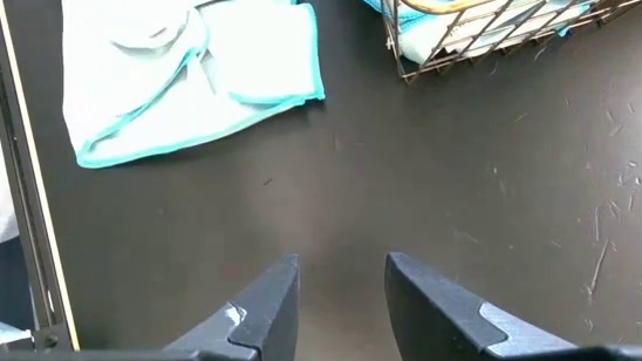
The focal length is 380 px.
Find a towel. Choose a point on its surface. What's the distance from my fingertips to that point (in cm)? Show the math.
Where the fingertips would meet: pixel (353, 276), depth ≈ 10.9 cm
Towel: pixel (230, 65), depth ≈ 27.3 cm
Forward = object depth − fingertip depth = 27.3 − 10.9 = 16.4 cm
Right of the fingertips ≈ -7.2 cm
Down from the fingertips ≈ -12.4 cm
Distance = √(forward² + right² + down²) = √(16.4² + (-7.2)² + (-12.4)²) = 21.8 cm
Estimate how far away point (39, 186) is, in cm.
29.1
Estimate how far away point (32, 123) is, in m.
0.297
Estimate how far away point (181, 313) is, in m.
0.274
